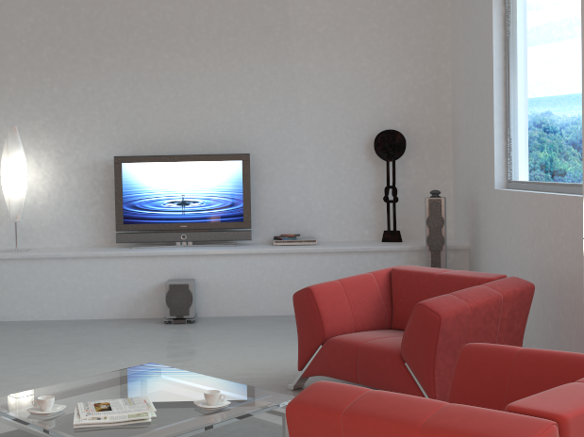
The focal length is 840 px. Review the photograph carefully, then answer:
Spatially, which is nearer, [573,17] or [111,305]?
[573,17]

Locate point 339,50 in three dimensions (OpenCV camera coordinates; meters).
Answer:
(0.48, -1.72, 8.54)

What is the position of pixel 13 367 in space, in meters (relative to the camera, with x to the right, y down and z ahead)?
(-2.03, 1.09, 6.05)

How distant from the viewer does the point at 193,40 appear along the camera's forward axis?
8460mm

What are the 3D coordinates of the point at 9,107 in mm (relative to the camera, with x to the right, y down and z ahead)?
(-2886, -1133, 8416)

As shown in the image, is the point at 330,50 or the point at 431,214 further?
the point at 330,50

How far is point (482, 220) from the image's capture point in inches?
299

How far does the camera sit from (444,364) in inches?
179

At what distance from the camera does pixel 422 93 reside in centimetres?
861

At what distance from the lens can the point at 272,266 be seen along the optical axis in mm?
8040

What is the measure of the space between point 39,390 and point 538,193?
12.2ft

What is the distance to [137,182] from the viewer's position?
8.28m

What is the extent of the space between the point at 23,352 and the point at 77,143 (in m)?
2.65

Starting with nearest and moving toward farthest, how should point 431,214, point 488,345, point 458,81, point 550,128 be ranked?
point 488,345 → point 550,128 → point 431,214 → point 458,81

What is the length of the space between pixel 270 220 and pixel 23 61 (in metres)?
3.01

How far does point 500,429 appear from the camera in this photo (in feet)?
7.44

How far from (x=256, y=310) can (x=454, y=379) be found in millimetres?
4725

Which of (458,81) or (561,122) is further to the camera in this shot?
(458,81)

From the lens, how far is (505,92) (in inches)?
281

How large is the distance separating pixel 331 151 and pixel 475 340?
416 cm

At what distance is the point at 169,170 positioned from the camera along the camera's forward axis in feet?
27.2

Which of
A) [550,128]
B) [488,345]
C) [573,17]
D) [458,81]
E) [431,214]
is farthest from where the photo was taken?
[458,81]

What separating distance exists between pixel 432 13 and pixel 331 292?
4.36 meters
